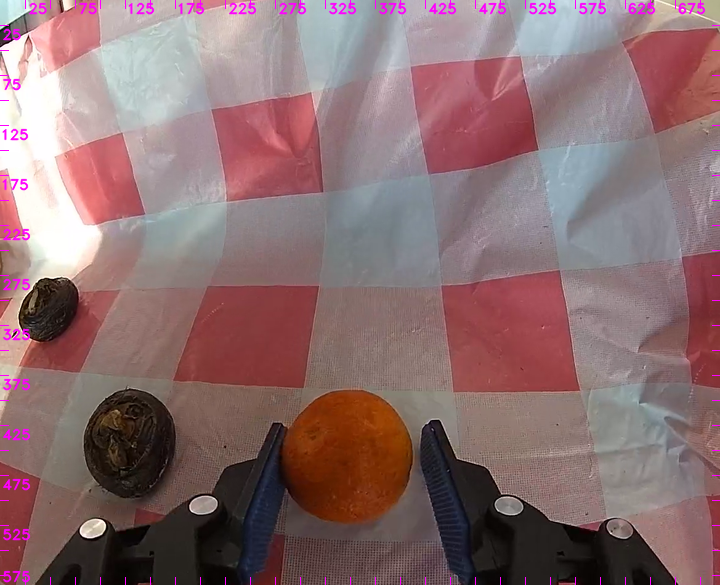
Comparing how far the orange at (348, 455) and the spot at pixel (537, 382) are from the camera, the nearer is the orange at (348, 455).
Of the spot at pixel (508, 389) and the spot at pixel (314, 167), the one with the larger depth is the spot at pixel (314, 167).
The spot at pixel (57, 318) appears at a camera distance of 15.3 centimeters.
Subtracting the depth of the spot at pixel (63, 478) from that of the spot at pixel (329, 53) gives 4.8 centimeters.
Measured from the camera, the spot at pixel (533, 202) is 15.3 centimeters away.
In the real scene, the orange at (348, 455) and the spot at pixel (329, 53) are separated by 16.8 centimeters, point to point.
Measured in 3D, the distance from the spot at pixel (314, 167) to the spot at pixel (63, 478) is 18.9 centimeters.
